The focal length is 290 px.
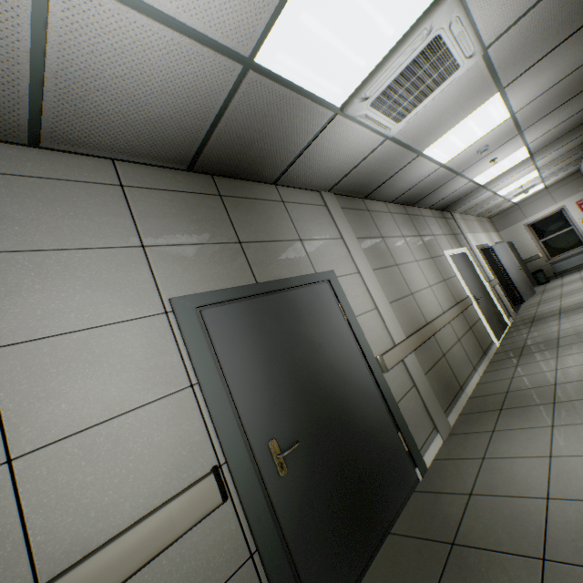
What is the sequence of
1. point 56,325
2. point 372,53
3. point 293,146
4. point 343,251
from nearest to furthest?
point 56,325 < point 372,53 < point 293,146 < point 343,251

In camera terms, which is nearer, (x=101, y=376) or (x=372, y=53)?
(x=101, y=376)

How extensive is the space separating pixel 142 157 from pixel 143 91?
523 mm

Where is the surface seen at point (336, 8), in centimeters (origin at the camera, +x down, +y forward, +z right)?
(-168, 173, 27)

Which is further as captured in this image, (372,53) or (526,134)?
(526,134)

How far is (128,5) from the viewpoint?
1.35 metres

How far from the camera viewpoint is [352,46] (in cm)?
201

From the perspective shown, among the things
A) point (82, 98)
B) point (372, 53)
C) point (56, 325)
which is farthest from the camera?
point (372, 53)

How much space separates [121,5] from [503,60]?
334cm

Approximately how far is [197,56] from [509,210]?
47.0 feet

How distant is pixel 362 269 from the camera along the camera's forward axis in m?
3.65

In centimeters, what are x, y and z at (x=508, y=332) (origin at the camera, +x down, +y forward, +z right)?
(93, 651, 485)

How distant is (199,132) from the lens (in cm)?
215

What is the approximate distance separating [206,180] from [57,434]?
6.89ft

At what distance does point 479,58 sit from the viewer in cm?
261

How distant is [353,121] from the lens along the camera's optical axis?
9.15 ft

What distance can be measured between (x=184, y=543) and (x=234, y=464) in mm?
410

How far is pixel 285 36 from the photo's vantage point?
1.76 m

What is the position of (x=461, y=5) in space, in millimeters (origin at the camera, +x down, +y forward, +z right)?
(-1994, 2035, 1186)

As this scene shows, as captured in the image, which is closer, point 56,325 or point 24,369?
point 24,369

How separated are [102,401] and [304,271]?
6.51 ft

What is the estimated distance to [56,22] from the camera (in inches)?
50.8

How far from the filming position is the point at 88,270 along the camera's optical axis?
5.55 feet
